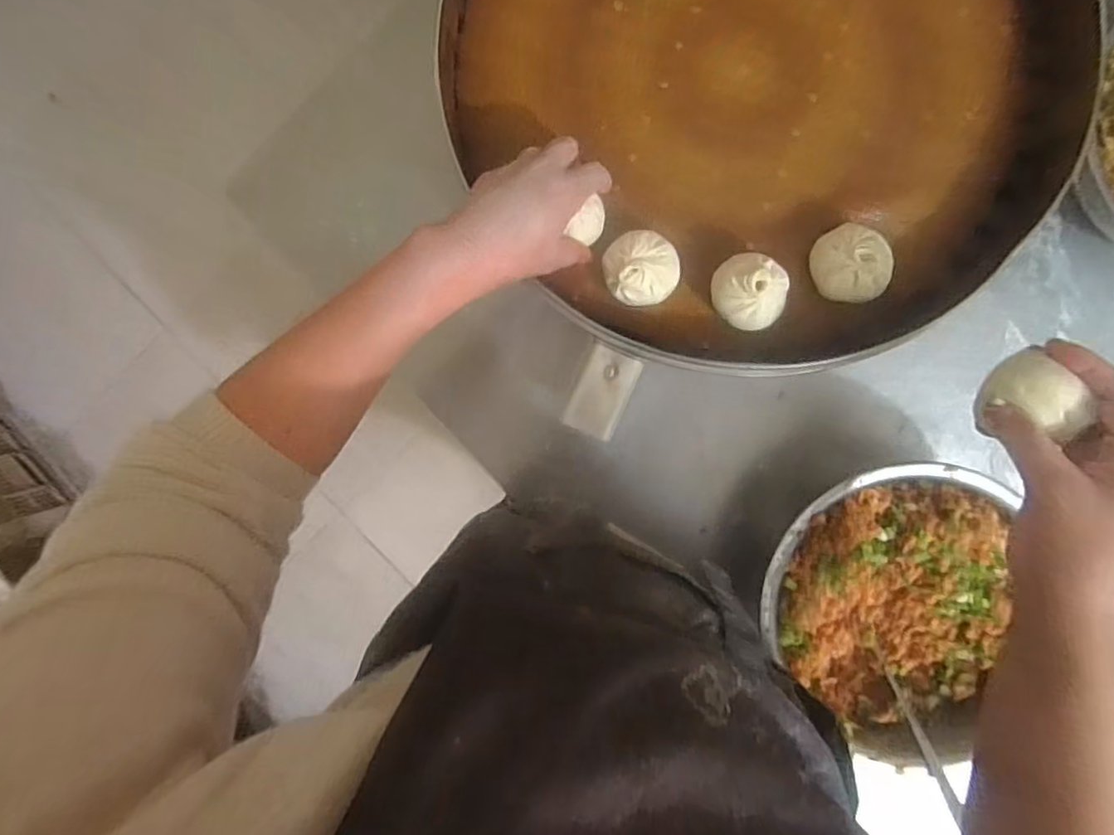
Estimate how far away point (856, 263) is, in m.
0.442
